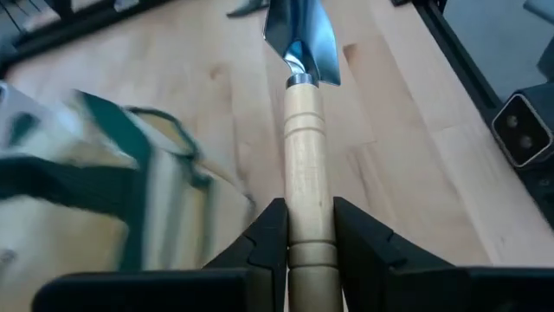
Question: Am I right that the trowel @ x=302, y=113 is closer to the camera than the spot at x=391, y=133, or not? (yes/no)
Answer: yes

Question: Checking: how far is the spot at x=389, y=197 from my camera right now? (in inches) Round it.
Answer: About 9in.

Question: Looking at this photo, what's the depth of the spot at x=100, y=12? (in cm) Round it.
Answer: Roughly 53cm from the viewpoint.

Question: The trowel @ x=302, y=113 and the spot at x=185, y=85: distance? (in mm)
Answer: Close to 319mm.

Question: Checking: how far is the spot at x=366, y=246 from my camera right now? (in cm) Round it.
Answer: I'd say 7cm.

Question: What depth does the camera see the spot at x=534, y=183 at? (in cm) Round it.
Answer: 20cm, roughly.

